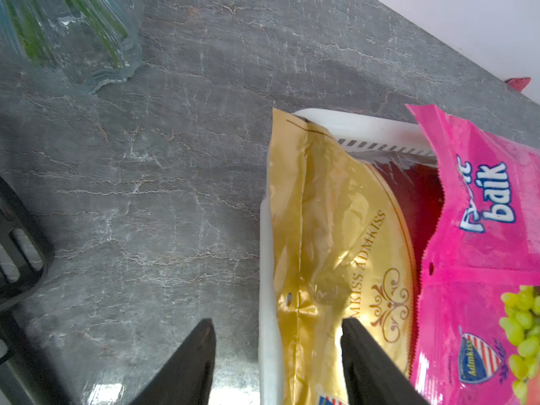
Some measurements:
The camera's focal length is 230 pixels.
Is the pink bag at <506, 347> situated within 9cm of the tips of the gripper's fingers, straight-line? Yes or no? Answer: no
To bring the gold bag at <341, 238> to the pink bag at <506, 347>, is the motion to the right or to the left in the image? Answer: right
